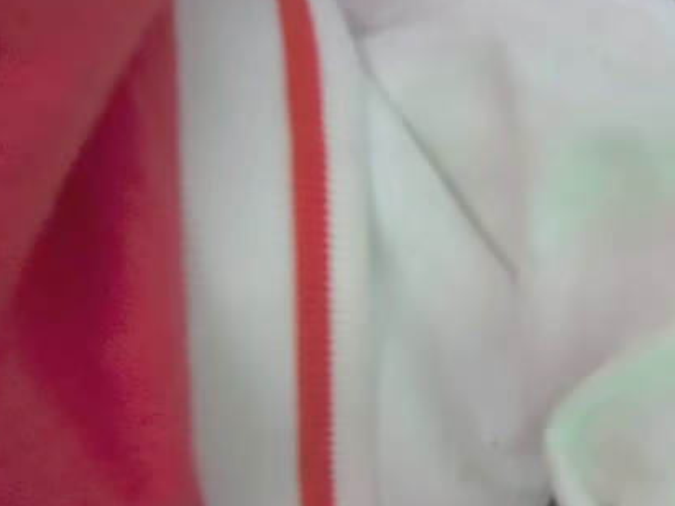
Check which of the spot at 610,454 and the spot at 482,86 is farther from the camera. Use a full sentence.
When the spot at 610,454 and the spot at 482,86 are compared by camera distance, the farther is the spot at 482,86.
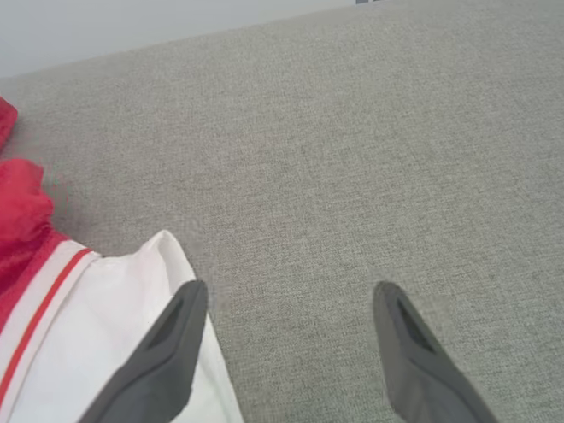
Check which of the spot at 8,342 and the spot at 38,65 is farther from the camera. Use a full sentence.
When the spot at 8,342 and the spot at 38,65 are compared by camera distance, the farther is the spot at 38,65.
